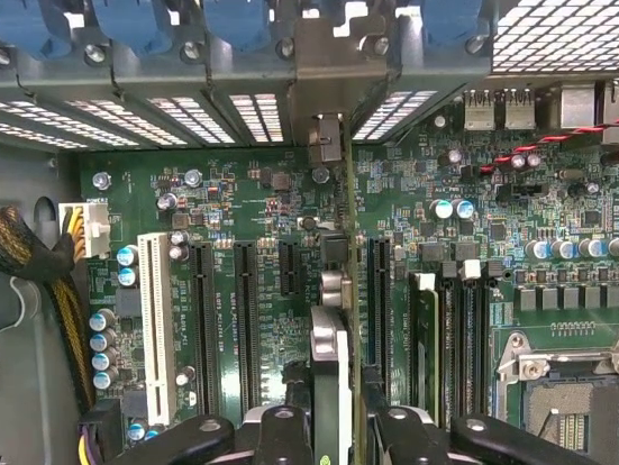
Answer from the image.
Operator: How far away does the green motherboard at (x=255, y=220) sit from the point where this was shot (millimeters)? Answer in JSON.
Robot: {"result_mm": 205}
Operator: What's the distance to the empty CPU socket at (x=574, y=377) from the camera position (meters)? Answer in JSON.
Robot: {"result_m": 0.211}
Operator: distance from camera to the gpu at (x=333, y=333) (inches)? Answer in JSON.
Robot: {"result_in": 5.5}
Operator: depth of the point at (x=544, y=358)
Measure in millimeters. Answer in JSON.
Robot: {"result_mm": 208}
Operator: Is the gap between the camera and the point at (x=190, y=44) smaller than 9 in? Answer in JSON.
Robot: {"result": true}
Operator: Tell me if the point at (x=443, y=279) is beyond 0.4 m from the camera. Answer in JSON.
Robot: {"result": false}
